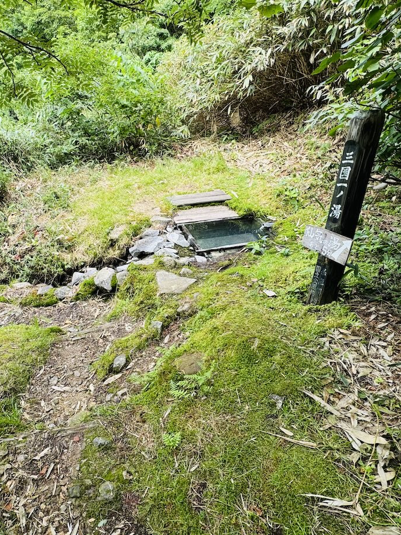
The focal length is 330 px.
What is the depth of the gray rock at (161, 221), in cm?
448.4
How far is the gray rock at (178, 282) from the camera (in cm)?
313.9
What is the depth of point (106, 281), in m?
3.66
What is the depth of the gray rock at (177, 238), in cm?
405.5
